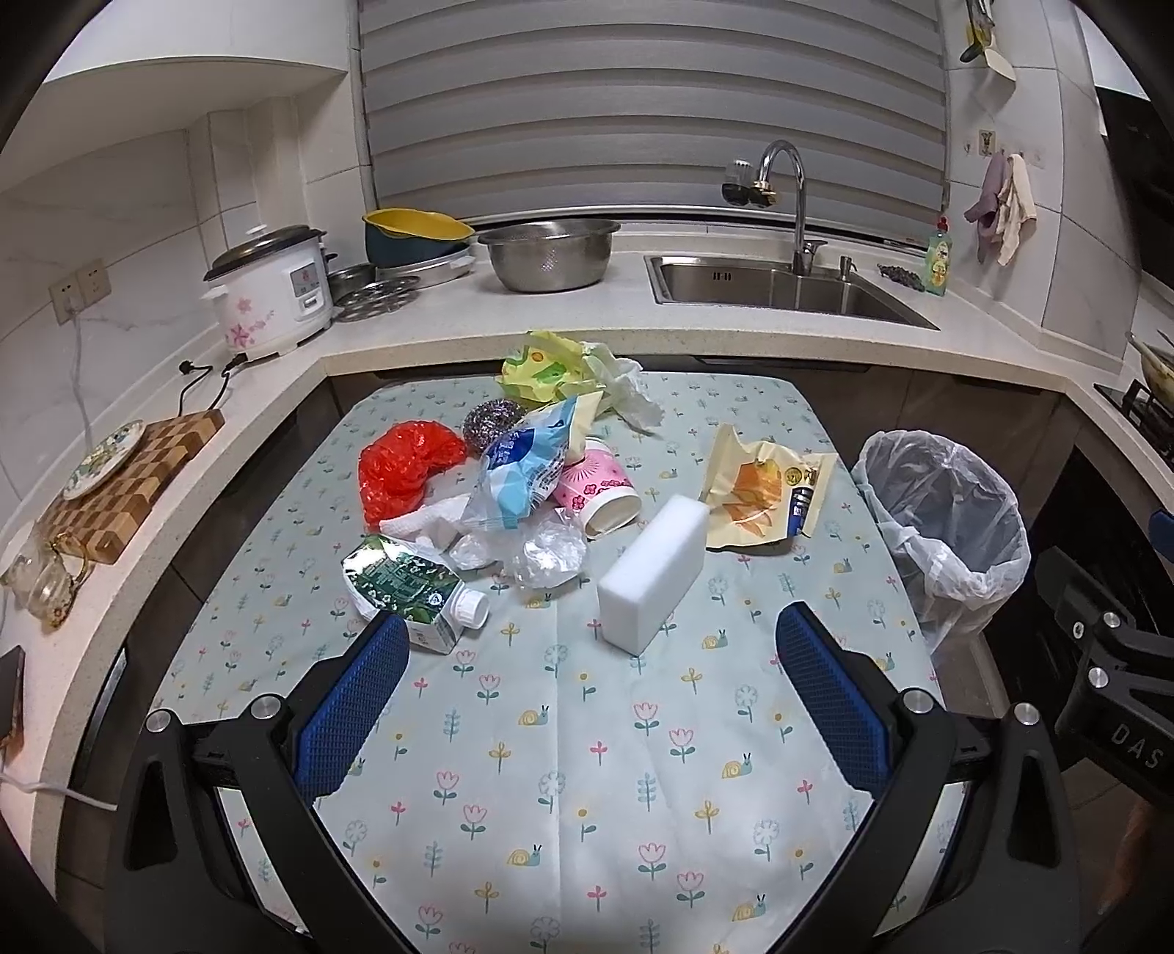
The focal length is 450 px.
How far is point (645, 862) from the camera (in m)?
0.186
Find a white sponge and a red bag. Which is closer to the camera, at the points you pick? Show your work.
White sponge: pixel (646, 584), depth ~ 26.8 cm
Red bag: pixel (413, 452), depth ~ 42.3 cm
Depths: 26.8 < 42.3
Closer to the camera: white sponge
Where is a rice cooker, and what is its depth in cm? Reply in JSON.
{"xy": [271, 296], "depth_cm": 60.6}
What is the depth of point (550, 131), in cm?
89.1
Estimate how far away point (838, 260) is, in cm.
98.8
